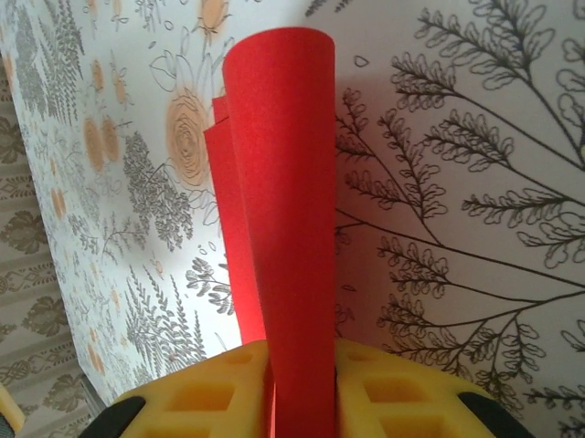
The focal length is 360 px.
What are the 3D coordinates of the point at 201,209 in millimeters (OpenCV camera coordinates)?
(-41, -4, 158)

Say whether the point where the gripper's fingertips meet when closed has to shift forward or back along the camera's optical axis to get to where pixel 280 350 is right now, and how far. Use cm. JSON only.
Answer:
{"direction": "back", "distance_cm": 2.8}

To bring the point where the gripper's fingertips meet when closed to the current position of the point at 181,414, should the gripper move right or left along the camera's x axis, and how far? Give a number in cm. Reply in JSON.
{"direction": "left", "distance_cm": 2.0}

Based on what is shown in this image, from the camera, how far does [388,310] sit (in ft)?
0.31

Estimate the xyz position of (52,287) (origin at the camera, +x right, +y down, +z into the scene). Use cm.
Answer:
(-39.8, 11.4, 57.9)

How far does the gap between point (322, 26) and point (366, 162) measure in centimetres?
3.7

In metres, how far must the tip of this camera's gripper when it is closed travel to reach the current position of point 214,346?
0.10

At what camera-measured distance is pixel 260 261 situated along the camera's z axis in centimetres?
6.4

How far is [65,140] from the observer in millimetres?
323

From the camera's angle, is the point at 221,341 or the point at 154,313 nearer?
the point at 221,341

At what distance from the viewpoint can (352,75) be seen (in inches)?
3.44

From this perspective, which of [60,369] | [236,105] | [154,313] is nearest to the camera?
[236,105]

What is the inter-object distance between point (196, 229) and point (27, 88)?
0.38 metres

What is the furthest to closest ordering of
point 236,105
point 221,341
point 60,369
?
point 60,369 > point 221,341 > point 236,105

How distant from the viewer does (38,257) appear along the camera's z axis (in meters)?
0.56

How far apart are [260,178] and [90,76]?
9.08 inches

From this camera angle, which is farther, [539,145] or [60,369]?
[60,369]

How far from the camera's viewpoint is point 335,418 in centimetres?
7.2

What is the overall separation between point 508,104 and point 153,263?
0.20 m

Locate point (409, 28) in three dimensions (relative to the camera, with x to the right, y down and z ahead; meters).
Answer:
(0.024, -0.040, 0.075)

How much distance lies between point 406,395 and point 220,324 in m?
0.11

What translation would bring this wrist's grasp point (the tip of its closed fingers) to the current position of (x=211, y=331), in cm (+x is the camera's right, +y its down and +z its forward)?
(-4.3, 2.1, 8.4)

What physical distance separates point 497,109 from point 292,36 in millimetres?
40

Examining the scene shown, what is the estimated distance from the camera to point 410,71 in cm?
7.6

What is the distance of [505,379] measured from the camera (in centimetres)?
7.5

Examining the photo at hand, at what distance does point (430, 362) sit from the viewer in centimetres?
8.8

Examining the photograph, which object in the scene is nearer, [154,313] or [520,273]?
[520,273]
